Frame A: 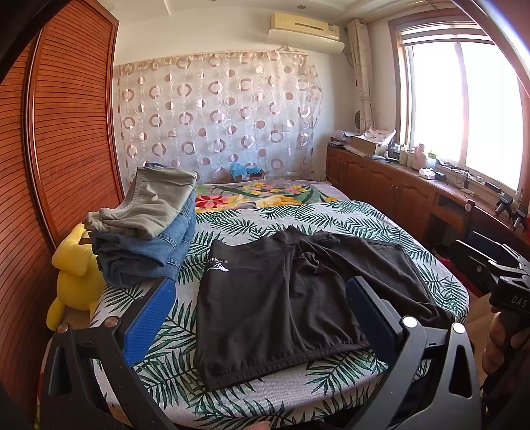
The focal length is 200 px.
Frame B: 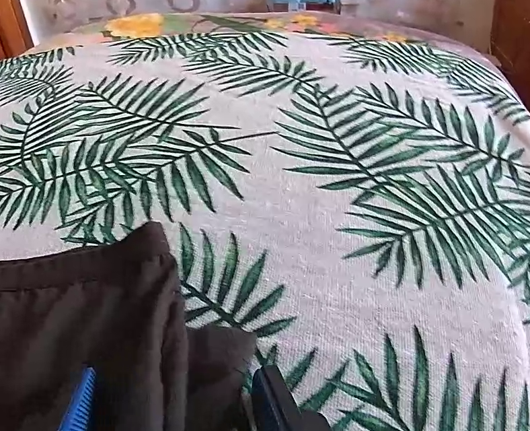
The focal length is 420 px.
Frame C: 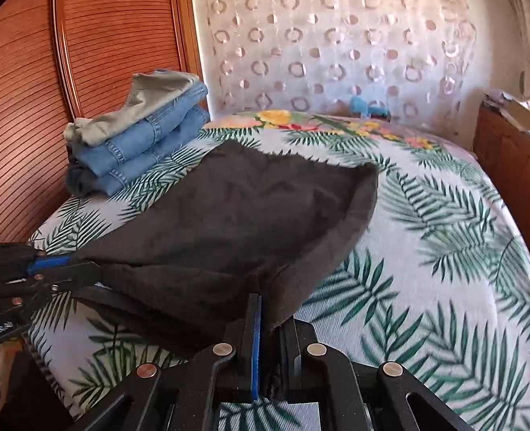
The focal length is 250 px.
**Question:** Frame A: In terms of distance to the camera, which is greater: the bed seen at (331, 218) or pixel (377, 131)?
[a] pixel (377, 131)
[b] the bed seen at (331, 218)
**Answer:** [a] pixel (377, 131)

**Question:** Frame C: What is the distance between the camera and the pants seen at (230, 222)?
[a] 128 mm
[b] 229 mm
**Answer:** [b] 229 mm

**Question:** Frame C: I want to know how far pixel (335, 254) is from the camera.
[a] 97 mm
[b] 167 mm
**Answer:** [b] 167 mm

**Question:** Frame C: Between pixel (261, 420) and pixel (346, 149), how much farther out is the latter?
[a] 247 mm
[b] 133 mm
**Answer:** [a] 247 mm

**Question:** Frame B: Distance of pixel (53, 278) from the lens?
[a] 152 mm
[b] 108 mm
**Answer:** [a] 152 mm

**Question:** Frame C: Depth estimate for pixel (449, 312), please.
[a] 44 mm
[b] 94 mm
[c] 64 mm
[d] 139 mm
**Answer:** [d] 139 mm

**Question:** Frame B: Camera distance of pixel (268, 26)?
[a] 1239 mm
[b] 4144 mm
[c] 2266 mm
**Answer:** [a] 1239 mm

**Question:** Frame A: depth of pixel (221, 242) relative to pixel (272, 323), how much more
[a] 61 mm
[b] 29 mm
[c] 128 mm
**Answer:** [c] 128 mm

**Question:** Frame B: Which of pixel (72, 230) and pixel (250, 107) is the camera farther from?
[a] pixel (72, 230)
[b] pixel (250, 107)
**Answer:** [b] pixel (250, 107)

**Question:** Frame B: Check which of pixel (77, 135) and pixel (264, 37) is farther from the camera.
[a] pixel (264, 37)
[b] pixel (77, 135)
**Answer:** [a] pixel (264, 37)

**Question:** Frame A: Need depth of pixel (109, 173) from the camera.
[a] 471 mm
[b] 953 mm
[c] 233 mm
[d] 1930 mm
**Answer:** [b] 953 mm

